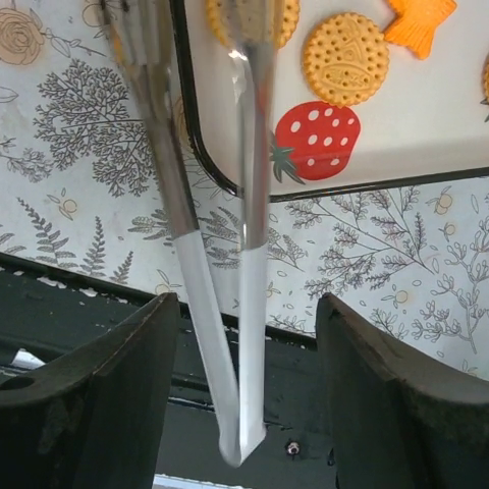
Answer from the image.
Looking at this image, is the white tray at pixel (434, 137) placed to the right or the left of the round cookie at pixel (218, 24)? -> right
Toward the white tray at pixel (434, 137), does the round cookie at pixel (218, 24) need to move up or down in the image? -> down
